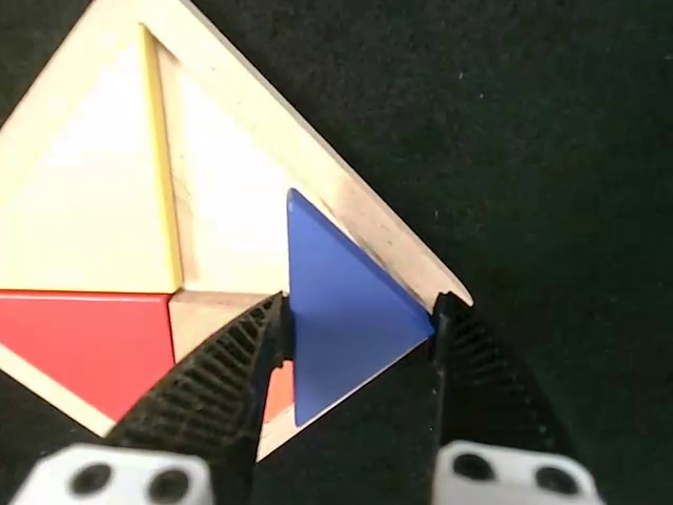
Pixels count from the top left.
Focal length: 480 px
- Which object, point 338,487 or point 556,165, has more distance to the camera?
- Point 338,487.
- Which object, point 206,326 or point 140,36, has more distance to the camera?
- Point 206,326.
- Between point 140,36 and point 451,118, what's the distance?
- ~7.9 centimeters.
